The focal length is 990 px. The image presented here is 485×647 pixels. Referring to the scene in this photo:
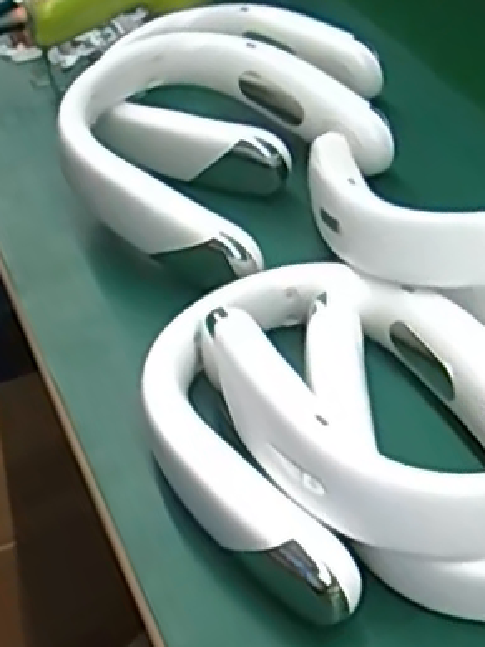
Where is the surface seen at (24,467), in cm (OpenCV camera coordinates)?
(-21.1, 13.9, 94.8)

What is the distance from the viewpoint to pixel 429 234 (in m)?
0.550

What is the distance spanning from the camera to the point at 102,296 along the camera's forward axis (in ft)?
2.150

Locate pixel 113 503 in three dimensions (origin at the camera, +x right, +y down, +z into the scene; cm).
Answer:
(-7.2, 10.1, 54.9)

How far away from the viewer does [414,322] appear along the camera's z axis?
0.565 m

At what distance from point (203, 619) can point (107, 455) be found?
12.7 centimetres

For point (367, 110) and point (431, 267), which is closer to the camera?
point (431, 267)

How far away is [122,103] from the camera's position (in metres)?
0.743

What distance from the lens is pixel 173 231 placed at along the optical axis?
24.87 inches

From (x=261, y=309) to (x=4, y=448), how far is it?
0.432m

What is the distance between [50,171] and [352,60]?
25.3 centimetres

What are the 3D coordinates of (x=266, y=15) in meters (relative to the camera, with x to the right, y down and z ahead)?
(0.019, -0.249, 0.804)

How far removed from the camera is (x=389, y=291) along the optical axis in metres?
0.577

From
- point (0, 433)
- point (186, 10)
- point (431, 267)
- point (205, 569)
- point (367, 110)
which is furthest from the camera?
point (0, 433)

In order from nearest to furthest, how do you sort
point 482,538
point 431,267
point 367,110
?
1. point 482,538
2. point 431,267
3. point 367,110

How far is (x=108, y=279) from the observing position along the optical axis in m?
0.672

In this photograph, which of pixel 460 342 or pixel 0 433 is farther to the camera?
pixel 0 433

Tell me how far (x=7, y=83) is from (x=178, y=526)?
0.500 meters

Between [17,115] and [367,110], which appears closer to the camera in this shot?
[367,110]

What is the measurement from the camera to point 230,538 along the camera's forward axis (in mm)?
474

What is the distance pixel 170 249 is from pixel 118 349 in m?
0.072

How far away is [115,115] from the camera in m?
0.731

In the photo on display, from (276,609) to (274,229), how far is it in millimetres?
318
